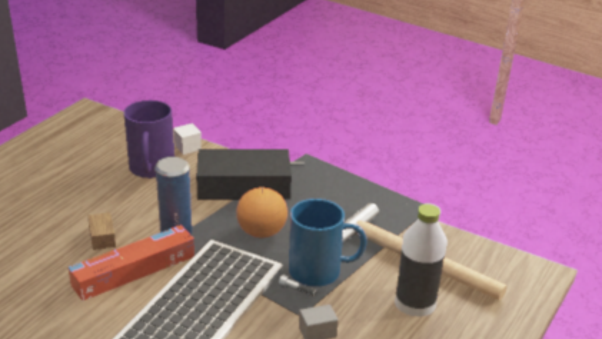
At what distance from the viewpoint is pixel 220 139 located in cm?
293.2

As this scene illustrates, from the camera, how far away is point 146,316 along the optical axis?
47.51 inches

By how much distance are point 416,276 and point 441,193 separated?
1501 mm

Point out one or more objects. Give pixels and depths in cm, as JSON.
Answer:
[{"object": "mug", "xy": [319, 246], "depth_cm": 126.4}, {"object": "hammer", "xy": [395, 246], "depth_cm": 137.0}, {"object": "block", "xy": [102, 231], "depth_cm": 136.0}]

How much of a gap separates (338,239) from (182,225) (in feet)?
0.87

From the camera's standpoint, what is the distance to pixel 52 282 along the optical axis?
1292 millimetres

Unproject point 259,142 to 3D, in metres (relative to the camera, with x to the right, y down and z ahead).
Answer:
(-0.143, -0.091, 2.925)

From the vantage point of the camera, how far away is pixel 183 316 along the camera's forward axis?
1.21m

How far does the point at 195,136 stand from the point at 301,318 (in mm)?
532

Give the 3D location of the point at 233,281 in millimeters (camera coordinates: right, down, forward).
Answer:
(-102, 169, 1282)

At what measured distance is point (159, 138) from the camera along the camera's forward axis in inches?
59.48

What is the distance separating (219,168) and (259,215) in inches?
6.59

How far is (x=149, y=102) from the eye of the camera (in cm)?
155.9

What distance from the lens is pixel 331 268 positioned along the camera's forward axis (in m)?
1.29

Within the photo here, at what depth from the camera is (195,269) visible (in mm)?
1302
